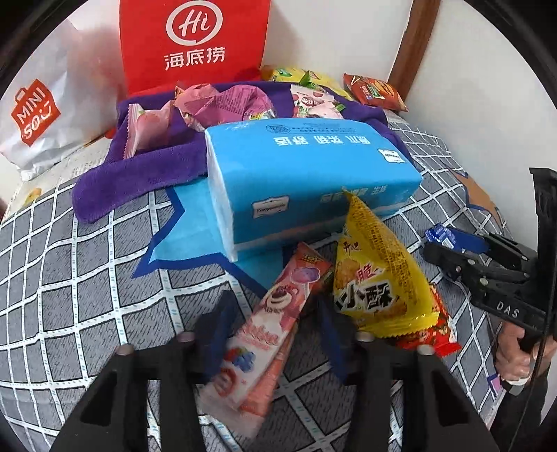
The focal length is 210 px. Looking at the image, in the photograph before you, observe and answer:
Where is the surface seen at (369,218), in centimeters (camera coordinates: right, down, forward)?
(5.2, -1.2, 10.9)

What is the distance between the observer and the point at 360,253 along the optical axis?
0.366 ft

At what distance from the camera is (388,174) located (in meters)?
0.127

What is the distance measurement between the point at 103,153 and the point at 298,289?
29.2cm

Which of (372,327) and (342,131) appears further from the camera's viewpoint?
(342,131)

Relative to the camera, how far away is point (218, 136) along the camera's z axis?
0.401 ft

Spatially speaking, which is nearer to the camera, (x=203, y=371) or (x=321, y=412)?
(x=203, y=371)

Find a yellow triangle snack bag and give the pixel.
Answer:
(378, 274)

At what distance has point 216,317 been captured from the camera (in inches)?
3.60

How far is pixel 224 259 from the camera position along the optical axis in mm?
139

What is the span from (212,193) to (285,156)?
6.9cm

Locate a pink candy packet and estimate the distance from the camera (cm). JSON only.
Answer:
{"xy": [264, 333], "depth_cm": 9.8}

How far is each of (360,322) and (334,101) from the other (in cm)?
31.1

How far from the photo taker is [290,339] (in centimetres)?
10.1

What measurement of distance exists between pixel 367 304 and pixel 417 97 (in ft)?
2.256

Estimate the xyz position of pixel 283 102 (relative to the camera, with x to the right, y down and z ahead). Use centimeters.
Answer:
(1.6, -22.5, 29.5)

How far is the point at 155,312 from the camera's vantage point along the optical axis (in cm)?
11.1

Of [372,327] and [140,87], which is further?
[140,87]

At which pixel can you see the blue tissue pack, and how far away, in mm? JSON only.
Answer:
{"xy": [306, 173], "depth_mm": 110}

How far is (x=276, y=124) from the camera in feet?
0.440
